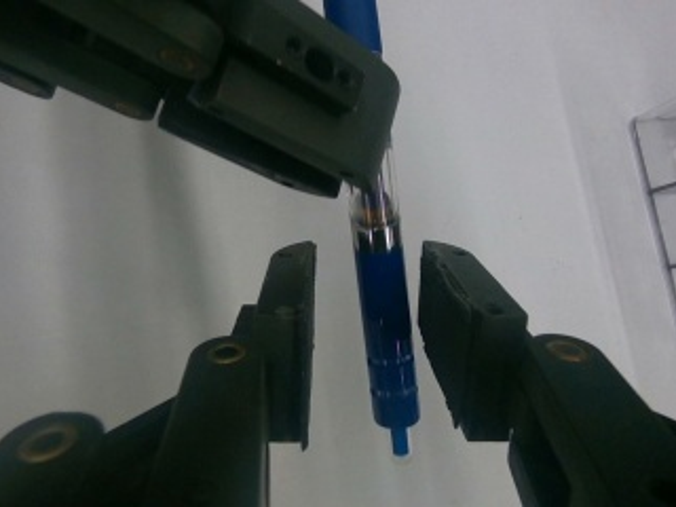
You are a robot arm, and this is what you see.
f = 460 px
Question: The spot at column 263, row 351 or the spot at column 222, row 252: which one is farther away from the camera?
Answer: Comparing the spot at column 222, row 252 and the spot at column 263, row 351, the more distant object is the spot at column 222, row 252.

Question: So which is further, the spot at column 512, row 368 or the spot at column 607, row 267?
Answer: Of the spot at column 512, row 368 and the spot at column 607, row 267, the one farther from the camera is the spot at column 607, row 267.

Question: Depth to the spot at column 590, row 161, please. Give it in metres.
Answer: The distance between the camera and the spot at column 590, row 161 comes out to 0.246 m.

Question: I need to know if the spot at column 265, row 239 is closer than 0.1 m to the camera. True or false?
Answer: false

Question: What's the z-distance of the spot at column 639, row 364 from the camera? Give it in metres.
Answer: The picture puts the spot at column 639, row 364 at a depth of 0.236 m.

